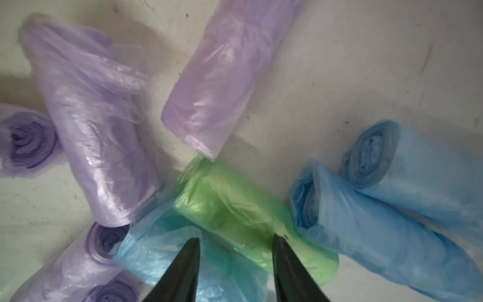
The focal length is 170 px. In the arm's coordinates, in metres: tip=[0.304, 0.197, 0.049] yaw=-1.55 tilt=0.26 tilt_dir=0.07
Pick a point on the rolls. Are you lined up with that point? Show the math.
Rolls: pixel (227, 209)
Spot straight below the gripper: (237, 243)
Error right in the image ≈ -0.006 m
Error up in the image ≈ 0.020 m
Image right, in the arm's axes = (cos(yaw), sin(yaw)) = (cos(-1.55), sin(-1.55)) = (0.021, -1.000)
Image up, in the arm's axes = (-sin(yaw), cos(yaw)) = (1.000, 0.021)
Move = error right × image right + error up × image up = -0.006 × (0.021, -1.000) + 0.020 × (1.000, 0.021) = (0.020, 0.006) m
Goal = tip + move = (0.304, 0.197) + (0.020, 0.006) = (0.324, 0.203) m
Length of the move = √(0.020² + 0.006²) = 0.021 m
Lined up (within 0.02 m)? 0.021 ≥ 0.02, so no
